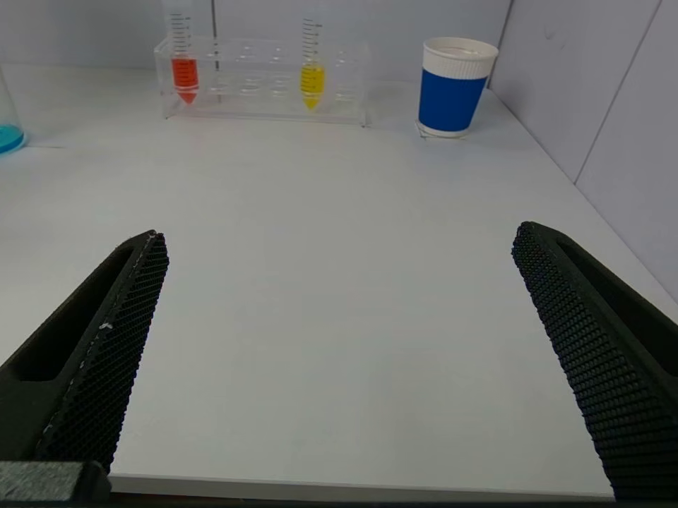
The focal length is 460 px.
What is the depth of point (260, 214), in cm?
38.2
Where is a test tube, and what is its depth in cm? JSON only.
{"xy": [183, 73], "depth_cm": 51.2}
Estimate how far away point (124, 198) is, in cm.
39.3
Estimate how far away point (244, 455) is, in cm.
21.8
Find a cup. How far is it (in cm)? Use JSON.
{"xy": [460, 58], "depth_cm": 45.4}
